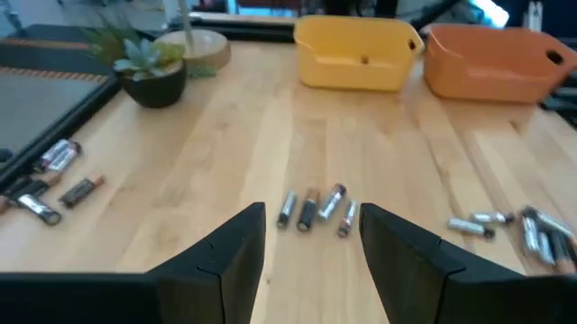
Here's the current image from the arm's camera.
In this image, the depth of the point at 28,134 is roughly 1692 mm.
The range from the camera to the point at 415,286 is 71 mm.
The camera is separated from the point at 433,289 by 64 mm.
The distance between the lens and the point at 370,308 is 246 mm.
